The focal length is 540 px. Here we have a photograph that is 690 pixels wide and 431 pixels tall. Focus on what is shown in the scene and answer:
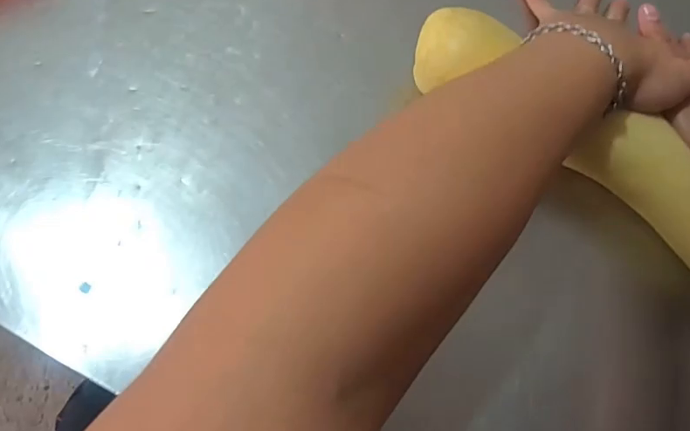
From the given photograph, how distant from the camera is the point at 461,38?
31.1 cm

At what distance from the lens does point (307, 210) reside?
0.590ft

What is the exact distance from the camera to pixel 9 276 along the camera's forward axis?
0.277 m

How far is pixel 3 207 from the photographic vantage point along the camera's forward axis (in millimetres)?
289

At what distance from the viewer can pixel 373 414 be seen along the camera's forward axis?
167mm

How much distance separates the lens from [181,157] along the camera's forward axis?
0.313m

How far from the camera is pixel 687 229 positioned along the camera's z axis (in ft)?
1.035
